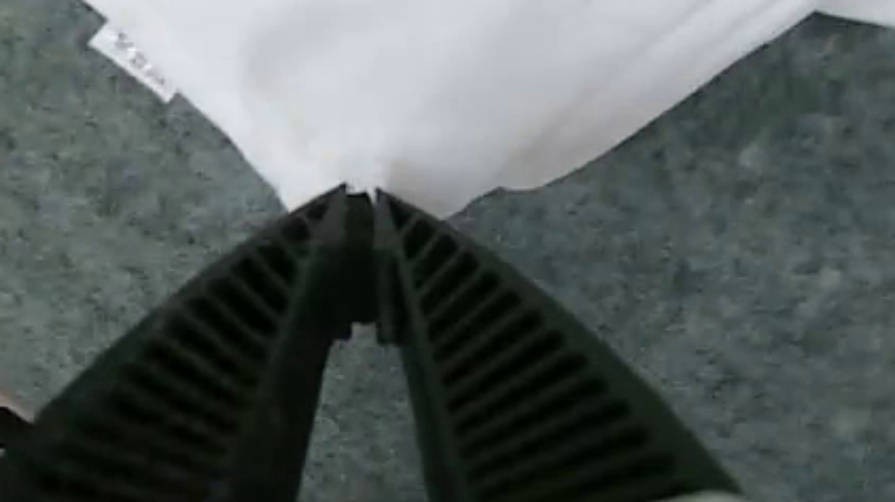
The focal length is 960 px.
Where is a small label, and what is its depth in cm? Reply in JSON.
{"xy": [113, 43], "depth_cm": 17.4}
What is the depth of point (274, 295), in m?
0.112
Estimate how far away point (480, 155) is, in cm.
16.7
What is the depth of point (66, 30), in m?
0.174
